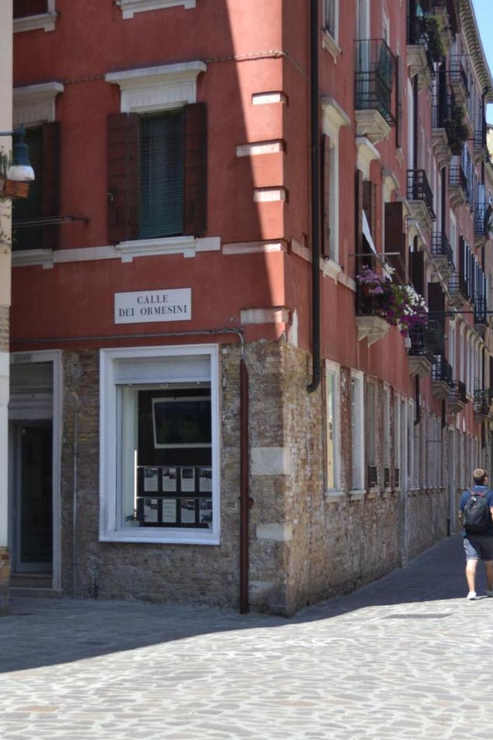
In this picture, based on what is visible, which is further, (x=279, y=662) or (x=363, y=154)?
(x=363, y=154)

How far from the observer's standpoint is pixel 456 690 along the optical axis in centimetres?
1109

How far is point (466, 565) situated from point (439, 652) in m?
8.19

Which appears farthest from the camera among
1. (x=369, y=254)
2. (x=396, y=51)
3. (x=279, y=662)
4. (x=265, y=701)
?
(x=396, y=51)

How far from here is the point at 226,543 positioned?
18.2 m

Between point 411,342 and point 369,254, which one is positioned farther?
point 411,342

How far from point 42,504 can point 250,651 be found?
725cm

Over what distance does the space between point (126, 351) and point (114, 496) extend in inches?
76.3

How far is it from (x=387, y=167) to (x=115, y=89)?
800 cm

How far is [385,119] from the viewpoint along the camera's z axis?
22940 mm

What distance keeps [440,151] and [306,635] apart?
909 inches

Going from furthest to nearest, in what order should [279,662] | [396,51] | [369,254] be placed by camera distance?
[396,51], [369,254], [279,662]

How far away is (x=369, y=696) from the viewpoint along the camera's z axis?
1068 cm

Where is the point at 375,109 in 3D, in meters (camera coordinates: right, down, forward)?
(1.99, -4.02, 22.38)

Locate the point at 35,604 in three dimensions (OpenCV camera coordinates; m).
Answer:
(-2.73, 3.03, 18.65)

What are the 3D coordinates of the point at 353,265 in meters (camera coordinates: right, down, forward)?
(1.66, -1.63, 22.49)

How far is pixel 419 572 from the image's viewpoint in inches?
1014

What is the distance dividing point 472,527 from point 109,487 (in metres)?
5.01

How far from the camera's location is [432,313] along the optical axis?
3081 centimetres

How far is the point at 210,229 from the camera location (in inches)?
732

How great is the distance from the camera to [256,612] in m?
18.0

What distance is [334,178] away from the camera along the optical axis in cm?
2131

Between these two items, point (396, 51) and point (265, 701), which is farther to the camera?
point (396, 51)
